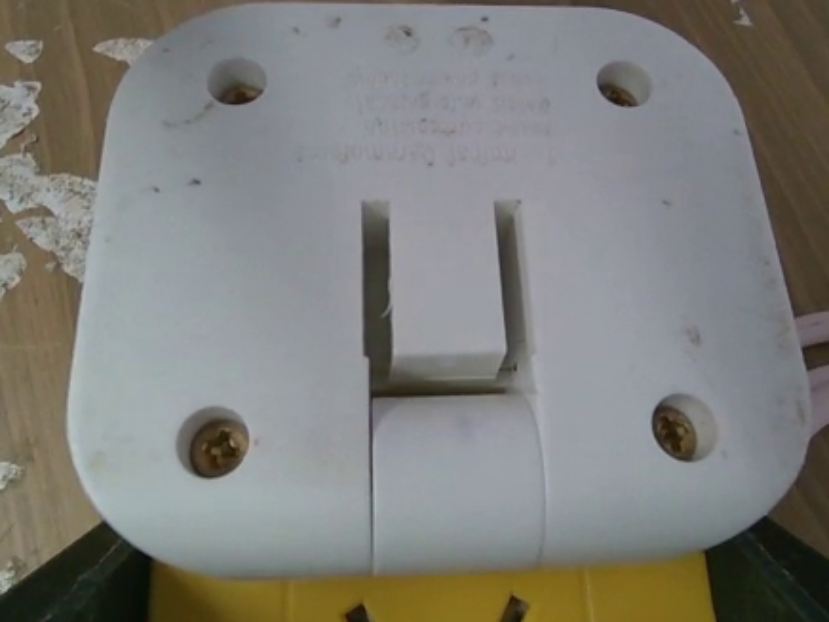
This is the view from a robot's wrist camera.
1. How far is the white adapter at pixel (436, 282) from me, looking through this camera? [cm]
6.8 cm
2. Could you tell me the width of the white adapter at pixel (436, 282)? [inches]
2.5 in
